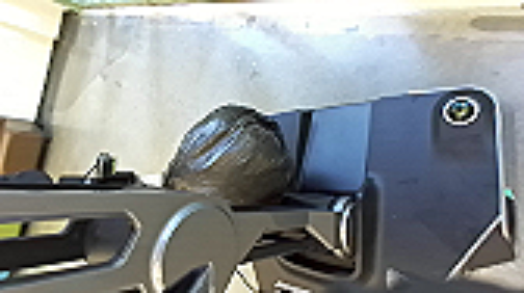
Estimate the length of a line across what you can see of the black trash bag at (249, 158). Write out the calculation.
True size: about 21.9 cm
Endpoints: (183, 141), (291, 169)
Apparent size = sqrt((291 - 183)^2 + (169 - 141)^2) = 112 px
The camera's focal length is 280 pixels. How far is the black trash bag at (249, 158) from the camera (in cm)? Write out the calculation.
Depth = focal length * true size / apparent size = 280 * 21.9 / 112 = 54.8 cm
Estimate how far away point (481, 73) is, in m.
0.711
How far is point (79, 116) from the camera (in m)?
2.735
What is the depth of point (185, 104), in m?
1.571
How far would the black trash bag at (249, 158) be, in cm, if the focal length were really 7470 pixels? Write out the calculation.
Depth = focal length * true size / apparent size = 7470 * 21.9 / 112 = 1460.7 cm
